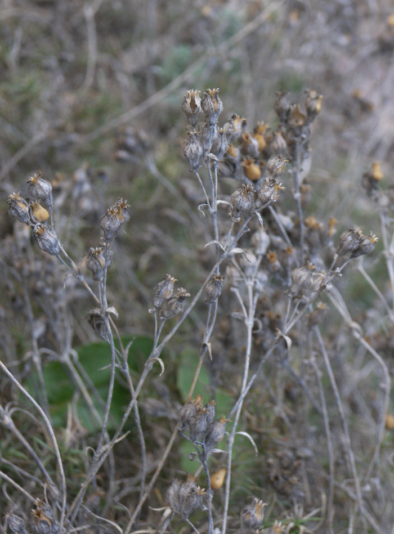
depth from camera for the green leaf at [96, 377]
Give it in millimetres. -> 319 millimetres
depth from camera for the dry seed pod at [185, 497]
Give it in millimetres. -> 222 millimetres
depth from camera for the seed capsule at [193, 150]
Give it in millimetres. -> 229 millimetres
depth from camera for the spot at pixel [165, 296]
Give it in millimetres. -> 235 millimetres
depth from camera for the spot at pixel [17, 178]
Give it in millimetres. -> 416 millimetres
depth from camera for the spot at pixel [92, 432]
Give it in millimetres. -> 302 millimetres
